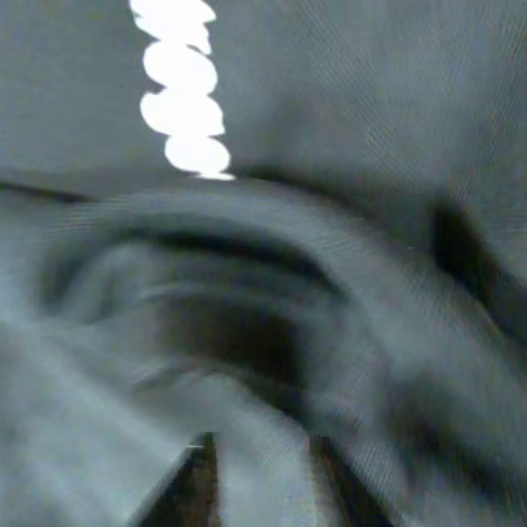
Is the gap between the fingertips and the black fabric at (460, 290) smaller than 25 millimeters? no
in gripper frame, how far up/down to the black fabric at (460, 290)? 20 millimeters up
